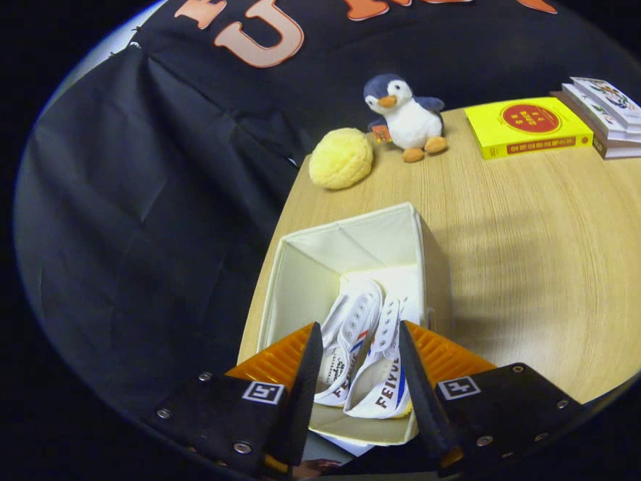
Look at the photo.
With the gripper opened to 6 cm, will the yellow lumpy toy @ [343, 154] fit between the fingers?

Nope.

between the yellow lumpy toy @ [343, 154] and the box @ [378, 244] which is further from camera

yellow lumpy toy

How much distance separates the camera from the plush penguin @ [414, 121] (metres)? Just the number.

0.436

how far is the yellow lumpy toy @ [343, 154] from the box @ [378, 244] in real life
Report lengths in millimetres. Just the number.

280

